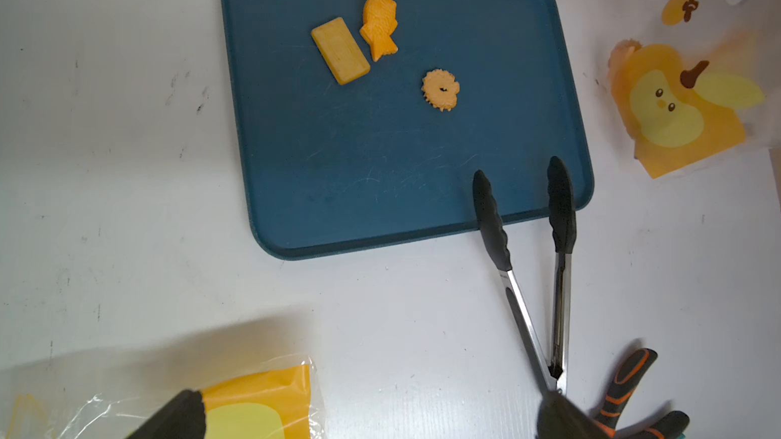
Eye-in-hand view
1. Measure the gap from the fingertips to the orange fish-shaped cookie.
Roughly 325 mm
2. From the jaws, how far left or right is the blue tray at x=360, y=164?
Left by 10 mm
